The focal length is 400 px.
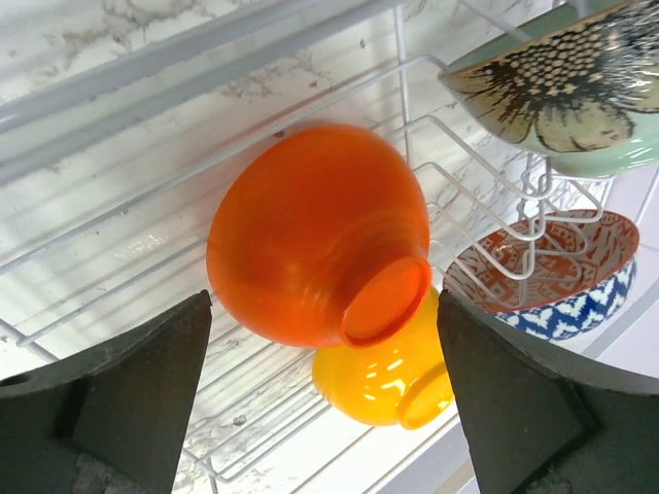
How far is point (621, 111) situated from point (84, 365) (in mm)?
168

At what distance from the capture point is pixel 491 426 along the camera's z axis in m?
0.10

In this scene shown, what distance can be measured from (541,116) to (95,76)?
0.514ft

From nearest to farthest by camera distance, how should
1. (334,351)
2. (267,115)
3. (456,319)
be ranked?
(456,319), (267,115), (334,351)

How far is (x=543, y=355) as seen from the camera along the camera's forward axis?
0.289 ft

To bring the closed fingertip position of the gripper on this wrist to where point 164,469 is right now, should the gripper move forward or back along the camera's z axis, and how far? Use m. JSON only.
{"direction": "back", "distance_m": 0.041}

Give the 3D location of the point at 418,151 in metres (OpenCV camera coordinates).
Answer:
(0.057, -0.060, 0.251)

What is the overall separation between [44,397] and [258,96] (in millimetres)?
144

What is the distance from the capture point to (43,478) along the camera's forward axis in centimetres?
6.5

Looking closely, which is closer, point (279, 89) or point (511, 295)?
point (279, 89)

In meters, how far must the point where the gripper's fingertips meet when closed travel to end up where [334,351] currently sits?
0.11

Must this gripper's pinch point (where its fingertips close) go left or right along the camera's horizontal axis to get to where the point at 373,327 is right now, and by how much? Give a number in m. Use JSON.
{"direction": "right", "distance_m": 0.021}

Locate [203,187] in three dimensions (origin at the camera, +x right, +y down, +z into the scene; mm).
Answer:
(-56, -27, 182)

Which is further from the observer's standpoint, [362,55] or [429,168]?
[429,168]

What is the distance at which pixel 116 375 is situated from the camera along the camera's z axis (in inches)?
3.33

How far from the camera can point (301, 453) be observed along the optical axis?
14.51 inches

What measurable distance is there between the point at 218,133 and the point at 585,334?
0.23 meters

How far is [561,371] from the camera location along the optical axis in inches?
3.07

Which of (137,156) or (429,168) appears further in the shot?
(429,168)

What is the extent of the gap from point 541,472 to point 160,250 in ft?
0.55

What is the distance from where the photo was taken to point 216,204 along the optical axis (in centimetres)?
19.0

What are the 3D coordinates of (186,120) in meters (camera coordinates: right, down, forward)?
(-0.057, -0.052, 0.164)

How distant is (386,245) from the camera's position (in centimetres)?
15.0

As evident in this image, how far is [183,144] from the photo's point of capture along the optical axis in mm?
168

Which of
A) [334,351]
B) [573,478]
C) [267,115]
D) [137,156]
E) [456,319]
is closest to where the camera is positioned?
[573,478]

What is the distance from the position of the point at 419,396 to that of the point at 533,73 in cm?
18.0

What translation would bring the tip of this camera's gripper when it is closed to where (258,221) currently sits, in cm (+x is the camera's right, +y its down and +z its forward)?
(-2.4, -3.0, 0.2)
